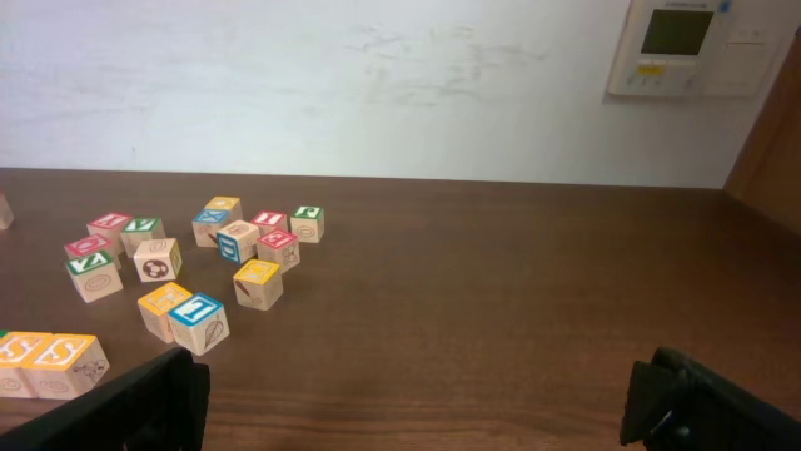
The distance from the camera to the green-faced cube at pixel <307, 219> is 44.3 cm.
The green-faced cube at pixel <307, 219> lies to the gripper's left.
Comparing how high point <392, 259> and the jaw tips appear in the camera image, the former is higher.
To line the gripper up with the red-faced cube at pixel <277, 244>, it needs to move 11.8 cm to the left.
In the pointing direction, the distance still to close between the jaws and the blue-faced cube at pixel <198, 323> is 16.8 cm.
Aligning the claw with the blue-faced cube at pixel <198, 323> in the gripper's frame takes 14.8 cm to the left and 11.9 cm down.
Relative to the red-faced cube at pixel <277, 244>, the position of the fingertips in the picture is lower.
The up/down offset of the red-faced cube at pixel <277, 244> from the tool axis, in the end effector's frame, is 11.1 cm down.
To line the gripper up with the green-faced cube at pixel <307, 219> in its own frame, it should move 10.0 cm to the left and 10.8 cm down.
